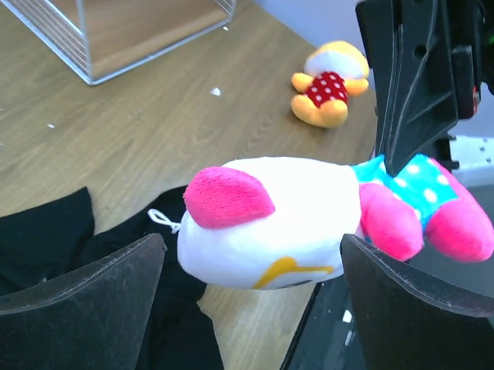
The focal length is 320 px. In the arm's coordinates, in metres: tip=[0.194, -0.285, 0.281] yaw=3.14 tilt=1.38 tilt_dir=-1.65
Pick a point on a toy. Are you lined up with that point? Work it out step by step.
Toy: pixel (266, 220)
Spot straight below the gripper: (249, 241)
Gap right in the image: about 0.006 m
Gap up in the image: about 0.009 m
Image right, in the arm's axes = (cos(yaw), sin(yaw)) = (cos(3.14), sin(3.14)) = (-1.000, 0.002)
Image up, in the arm's axes = (-sin(yaw), cos(yaw)) = (-0.002, -1.000)
Move = gap right * image right + gap up * image up = 0.006 * (-1.000, 0.002) + 0.009 * (-0.002, -1.000) = (-0.006, -0.009) m
New position = tip + move = (0.194, -0.285) + (-0.006, -0.009) = (0.188, -0.294) m
Distance to move = sqrt((-0.006)^2 + (-0.009)^2) = 0.011 m
Lined up (within 0.02 m)? 0.011 < 0.02, so yes
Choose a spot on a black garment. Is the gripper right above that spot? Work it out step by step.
Black garment: pixel (47, 241)
Spot straight below the gripper: (249, 241)
Gap right in the image: about -0.151 m
Gap up in the image: about 0.070 m
Image right, in the arm's axes = (cos(yaw), sin(yaw)) = (cos(3.14), sin(3.14)) = (-1.000, 0.002)
Image up, in the arm's axes = (-sin(yaw), cos(yaw)) = (-0.002, -1.000)
Move = gap right * image right + gap up * image up = -0.151 * (-1.000, 0.002) + 0.070 * (-0.002, -1.000) = (0.151, -0.070) m
New position = tip + move = (0.194, -0.285) + (0.151, -0.070) = (0.345, -0.355) m
Distance to move = sqrt(0.151^2 + (-0.070)^2) = 0.166 m
Lined up (within 0.02 m)? 0.166 >= 0.02, so no
